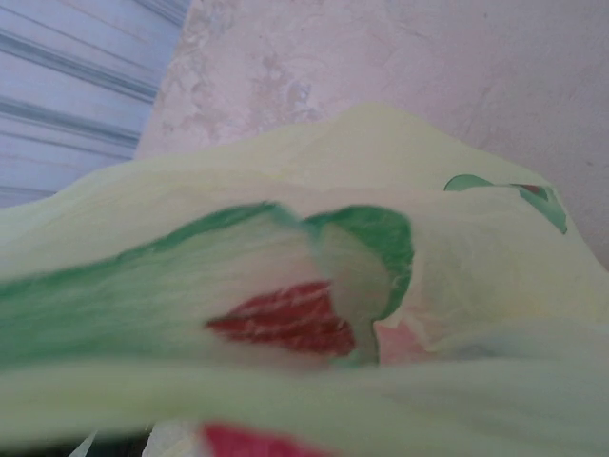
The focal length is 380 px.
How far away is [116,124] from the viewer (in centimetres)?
54.3

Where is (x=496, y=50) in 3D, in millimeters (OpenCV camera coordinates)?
(132, -119, 253)

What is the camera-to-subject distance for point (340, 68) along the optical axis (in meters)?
0.323

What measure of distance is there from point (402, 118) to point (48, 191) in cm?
50.0

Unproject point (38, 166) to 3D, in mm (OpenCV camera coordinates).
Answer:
(-357, -81, 502)

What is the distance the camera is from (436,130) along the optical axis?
27.4 centimetres

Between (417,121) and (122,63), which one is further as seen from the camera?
(122,63)

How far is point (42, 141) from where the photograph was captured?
0.489 metres

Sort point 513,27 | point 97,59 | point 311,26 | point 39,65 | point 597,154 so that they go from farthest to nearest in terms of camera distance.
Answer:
1. point 97,59
2. point 39,65
3. point 311,26
4. point 513,27
5. point 597,154

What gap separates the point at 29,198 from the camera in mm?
516

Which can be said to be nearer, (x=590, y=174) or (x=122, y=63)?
(x=590, y=174)

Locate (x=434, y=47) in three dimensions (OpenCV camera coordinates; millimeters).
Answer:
(98, -133, 277)

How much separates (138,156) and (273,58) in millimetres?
245

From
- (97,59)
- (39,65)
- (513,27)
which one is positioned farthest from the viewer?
(97,59)

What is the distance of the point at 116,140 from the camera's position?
0.555 meters

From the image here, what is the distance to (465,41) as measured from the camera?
0.868 feet

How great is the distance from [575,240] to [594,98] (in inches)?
3.35

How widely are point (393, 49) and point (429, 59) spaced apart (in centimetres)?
3.2

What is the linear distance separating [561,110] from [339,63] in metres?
0.174

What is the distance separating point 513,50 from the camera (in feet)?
0.810

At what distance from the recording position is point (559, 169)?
0.230 m

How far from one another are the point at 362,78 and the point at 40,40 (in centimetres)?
38.3

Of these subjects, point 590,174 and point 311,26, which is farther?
point 311,26
